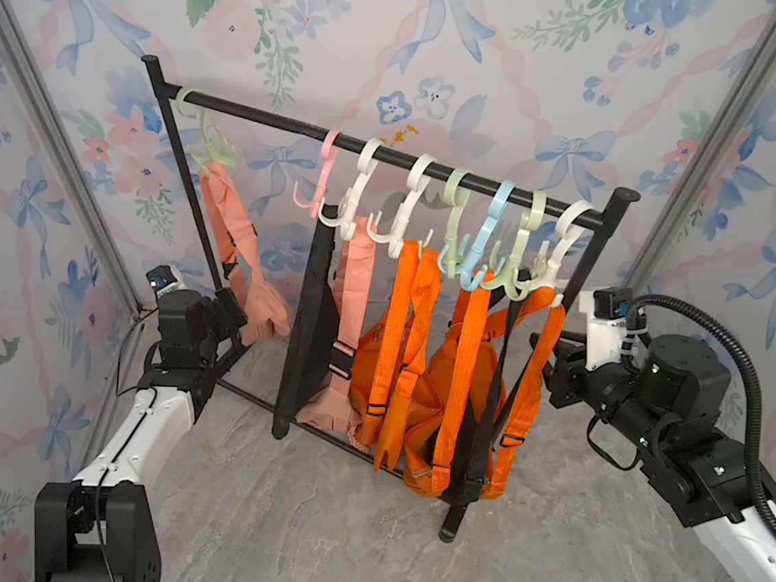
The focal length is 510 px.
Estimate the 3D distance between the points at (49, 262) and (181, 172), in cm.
33.2
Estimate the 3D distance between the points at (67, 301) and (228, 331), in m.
0.42
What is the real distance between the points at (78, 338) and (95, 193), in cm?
29.8
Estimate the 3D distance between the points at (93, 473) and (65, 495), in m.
0.04
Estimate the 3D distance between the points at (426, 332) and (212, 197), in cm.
40.6
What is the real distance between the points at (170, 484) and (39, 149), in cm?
64.9
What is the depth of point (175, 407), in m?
0.60
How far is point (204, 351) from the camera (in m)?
0.72
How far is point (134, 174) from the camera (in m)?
1.00
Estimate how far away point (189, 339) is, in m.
0.67
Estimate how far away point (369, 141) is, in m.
0.60
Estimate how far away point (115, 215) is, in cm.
107.8
